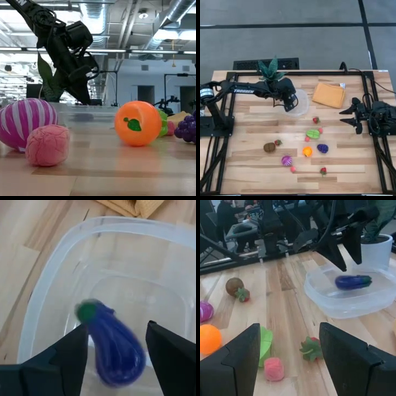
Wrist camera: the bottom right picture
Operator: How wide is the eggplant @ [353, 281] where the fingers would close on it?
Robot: Somewhere near 3.1 cm.
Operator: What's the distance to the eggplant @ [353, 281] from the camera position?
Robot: Looks like 39.2 cm.
